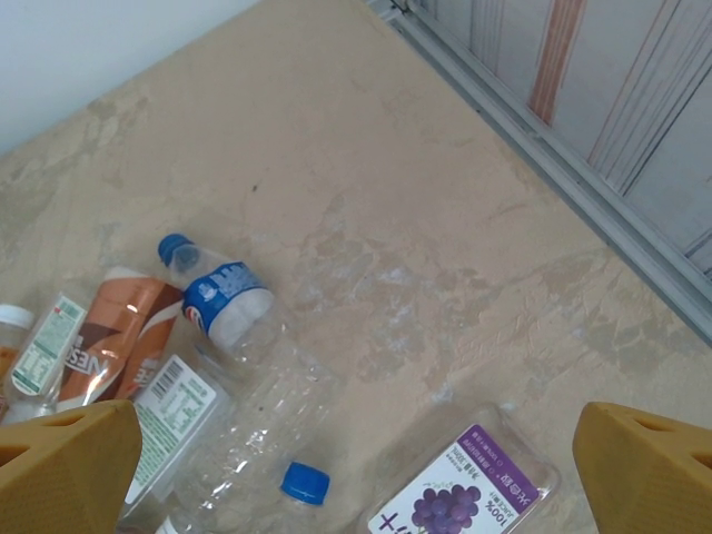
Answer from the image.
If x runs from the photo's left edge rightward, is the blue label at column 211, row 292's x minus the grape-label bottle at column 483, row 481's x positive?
no
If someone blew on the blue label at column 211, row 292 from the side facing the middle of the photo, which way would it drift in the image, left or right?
left
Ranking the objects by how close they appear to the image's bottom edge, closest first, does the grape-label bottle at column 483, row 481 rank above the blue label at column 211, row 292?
yes
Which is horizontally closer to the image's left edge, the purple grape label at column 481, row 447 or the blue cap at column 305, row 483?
the blue cap
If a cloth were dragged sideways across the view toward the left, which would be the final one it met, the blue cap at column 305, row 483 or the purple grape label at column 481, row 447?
the blue cap
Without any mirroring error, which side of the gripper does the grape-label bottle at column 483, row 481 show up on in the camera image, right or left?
right
